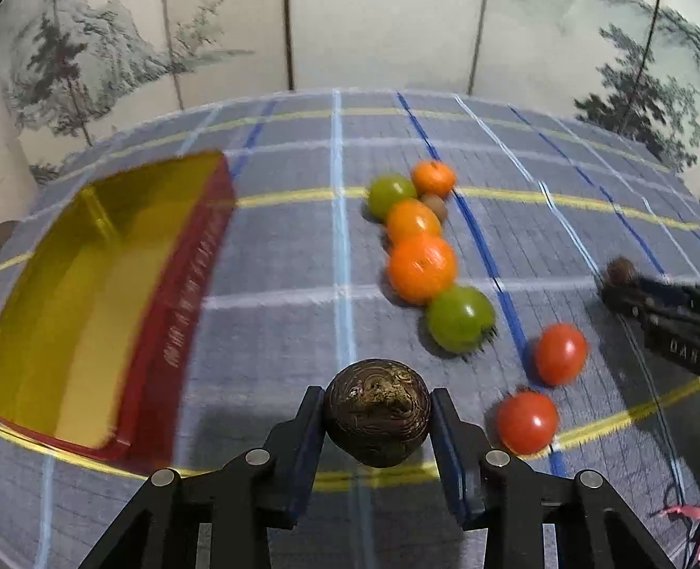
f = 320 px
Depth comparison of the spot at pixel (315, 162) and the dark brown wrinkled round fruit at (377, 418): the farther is the spot at pixel (315, 162).
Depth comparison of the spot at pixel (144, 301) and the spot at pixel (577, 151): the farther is the spot at pixel (577, 151).
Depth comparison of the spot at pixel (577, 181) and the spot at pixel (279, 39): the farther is the spot at pixel (279, 39).
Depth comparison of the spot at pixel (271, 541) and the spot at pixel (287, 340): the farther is the spot at pixel (287, 340).
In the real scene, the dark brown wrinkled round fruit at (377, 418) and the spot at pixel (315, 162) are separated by 27.4 cm, point to point.
